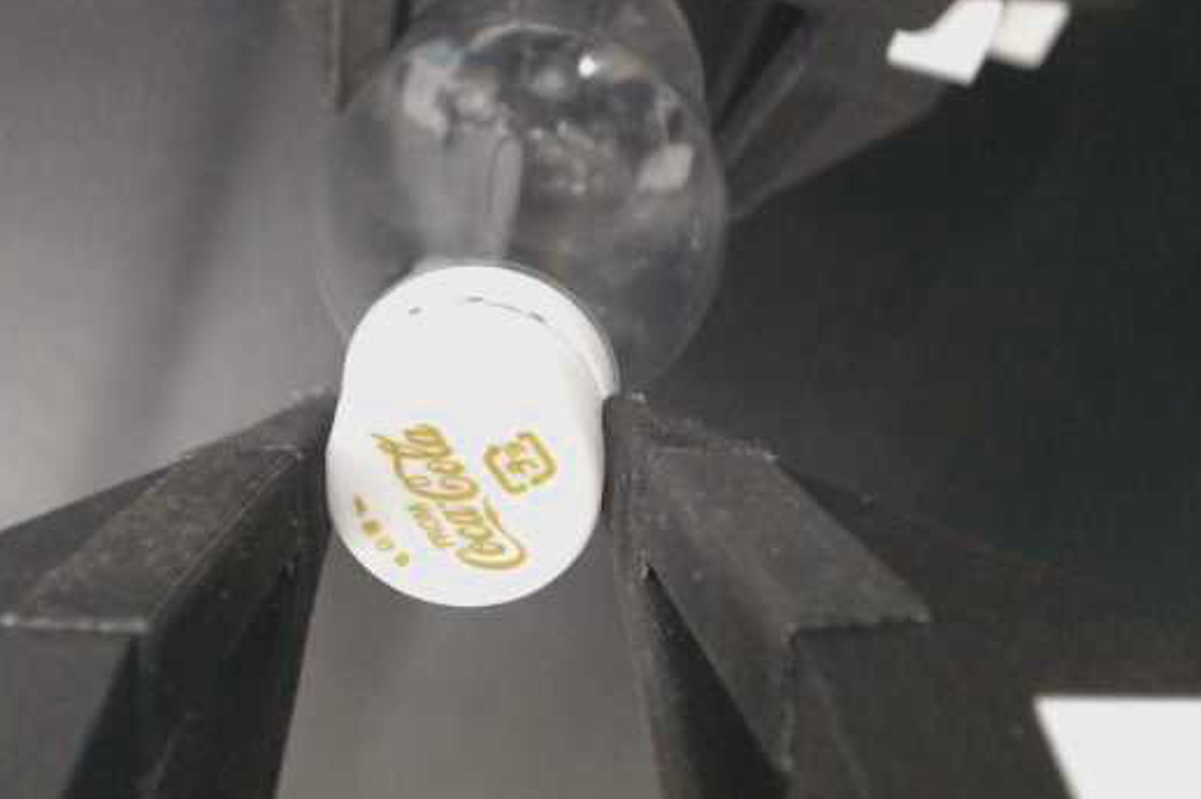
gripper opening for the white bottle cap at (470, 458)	0.028 m
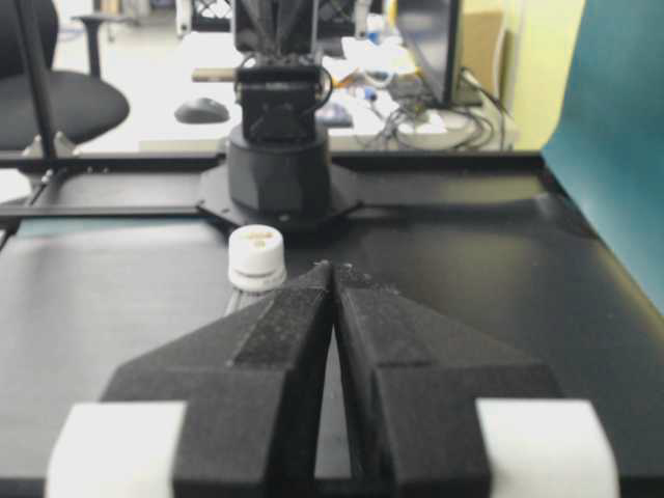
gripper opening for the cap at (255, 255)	0.032 m
